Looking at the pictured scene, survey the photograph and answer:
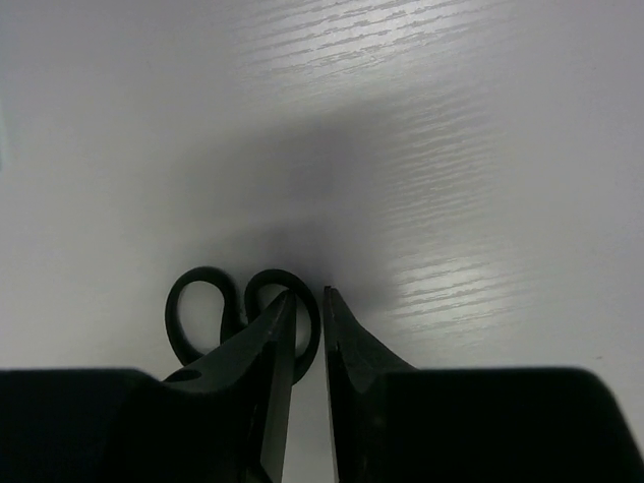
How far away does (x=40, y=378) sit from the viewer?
1.34 inches

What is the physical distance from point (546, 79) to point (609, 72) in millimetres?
19

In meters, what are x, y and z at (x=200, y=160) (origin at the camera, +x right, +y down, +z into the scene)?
(-0.042, -0.028, 0.139)

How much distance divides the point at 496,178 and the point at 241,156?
0.087m

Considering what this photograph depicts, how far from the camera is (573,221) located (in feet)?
0.457

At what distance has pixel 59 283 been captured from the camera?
0.515 ft

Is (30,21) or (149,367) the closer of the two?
(30,21)

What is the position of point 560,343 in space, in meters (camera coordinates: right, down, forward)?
(0.093, 0.040, 0.155)

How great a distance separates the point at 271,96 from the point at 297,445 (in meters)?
0.146

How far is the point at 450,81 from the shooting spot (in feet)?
0.417

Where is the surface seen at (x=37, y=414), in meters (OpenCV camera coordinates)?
(-0.023, 0.014, 0.032)

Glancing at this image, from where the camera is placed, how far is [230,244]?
0.148 m

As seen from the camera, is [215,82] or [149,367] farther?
[149,367]

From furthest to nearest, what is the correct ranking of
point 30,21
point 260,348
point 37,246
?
point 37,246
point 30,21
point 260,348

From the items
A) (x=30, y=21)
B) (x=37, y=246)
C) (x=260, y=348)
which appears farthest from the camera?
(x=37, y=246)

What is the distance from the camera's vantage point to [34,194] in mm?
146

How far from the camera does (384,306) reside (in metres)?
0.153

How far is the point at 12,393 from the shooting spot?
33 mm

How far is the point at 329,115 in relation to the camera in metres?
0.132

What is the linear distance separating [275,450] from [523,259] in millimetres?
108

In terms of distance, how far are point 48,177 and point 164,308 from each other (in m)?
0.063

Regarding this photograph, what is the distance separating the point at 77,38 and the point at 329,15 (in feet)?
0.265

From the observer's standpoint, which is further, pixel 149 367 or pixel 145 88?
pixel 149 367
